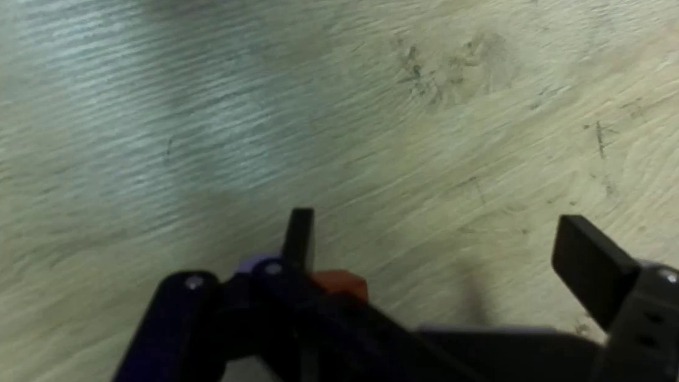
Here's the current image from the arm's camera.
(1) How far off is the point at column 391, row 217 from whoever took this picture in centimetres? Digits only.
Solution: 22.8
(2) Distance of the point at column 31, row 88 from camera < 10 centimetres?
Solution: no
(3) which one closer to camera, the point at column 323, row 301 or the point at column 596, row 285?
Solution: point at column 323, row 301
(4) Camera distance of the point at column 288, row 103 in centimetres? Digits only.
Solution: 22.0
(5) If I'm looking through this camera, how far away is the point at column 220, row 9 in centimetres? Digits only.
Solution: 21.5
